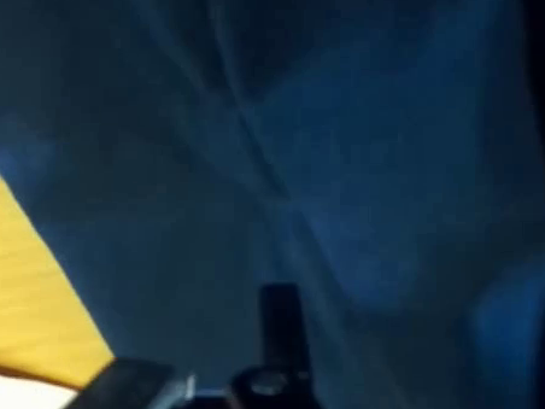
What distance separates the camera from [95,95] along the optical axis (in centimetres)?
17.4

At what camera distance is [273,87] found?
0.16 metres

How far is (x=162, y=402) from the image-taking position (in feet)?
0.39

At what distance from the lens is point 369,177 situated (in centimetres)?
16.5

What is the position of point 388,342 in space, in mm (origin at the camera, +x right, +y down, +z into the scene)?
(24, 28, 180)

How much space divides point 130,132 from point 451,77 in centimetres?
6.4

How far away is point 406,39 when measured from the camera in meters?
0.15

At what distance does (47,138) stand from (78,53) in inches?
0.83

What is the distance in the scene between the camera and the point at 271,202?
17.7 centimetres

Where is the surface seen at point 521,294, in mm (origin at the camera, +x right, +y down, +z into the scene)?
(47, 17, 167)

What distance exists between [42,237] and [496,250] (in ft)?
0.33

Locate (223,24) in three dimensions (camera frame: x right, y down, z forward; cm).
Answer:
(-0.9, -3.2, 15.9)

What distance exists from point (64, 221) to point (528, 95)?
10.1 centimetres

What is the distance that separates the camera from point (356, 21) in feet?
0.51

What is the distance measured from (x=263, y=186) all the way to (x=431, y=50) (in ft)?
0.14

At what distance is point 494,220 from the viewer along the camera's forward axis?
162mm

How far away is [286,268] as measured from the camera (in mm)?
185

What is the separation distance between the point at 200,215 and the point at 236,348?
1.36 inches
